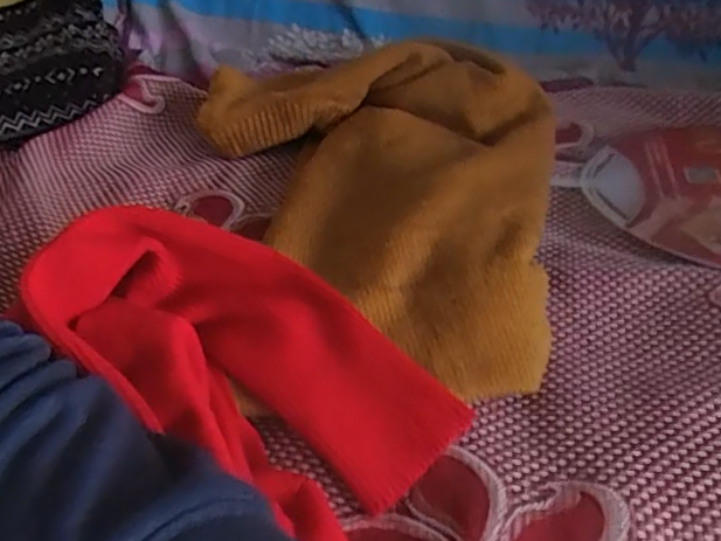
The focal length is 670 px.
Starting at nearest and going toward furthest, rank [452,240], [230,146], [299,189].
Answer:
1. [452,240]
2. [299,189]
3. [230,146]

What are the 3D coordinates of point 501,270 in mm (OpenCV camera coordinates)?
(86, 0, 413)

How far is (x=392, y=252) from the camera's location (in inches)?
16.91

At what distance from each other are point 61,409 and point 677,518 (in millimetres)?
285

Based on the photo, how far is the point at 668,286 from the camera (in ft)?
1.475

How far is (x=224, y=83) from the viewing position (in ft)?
2.050

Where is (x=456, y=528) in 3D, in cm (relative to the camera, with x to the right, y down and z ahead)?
(4.6, 12.5, 33.0)

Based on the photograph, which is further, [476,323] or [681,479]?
[476,323]

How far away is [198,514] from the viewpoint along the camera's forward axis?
0.230 metres

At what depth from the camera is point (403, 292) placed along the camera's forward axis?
0.418m

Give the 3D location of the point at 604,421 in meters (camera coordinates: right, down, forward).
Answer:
(0.134, 0.083, 0.377)

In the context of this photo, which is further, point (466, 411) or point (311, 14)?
point (311, 14)

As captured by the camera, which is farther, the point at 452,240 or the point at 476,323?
the point at 452,240

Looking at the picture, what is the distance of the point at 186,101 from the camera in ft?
2.218

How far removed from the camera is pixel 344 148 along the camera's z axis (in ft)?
1.771

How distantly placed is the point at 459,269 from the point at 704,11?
0.548 metres

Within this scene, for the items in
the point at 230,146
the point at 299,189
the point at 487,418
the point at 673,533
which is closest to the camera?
the point at 673,533

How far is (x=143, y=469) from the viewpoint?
0.256 metres

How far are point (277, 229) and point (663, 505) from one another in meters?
0.296

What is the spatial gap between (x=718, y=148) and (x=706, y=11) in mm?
244

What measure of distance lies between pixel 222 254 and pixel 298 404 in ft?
0.358

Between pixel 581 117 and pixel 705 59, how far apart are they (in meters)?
0.215

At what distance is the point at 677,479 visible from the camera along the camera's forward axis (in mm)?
342
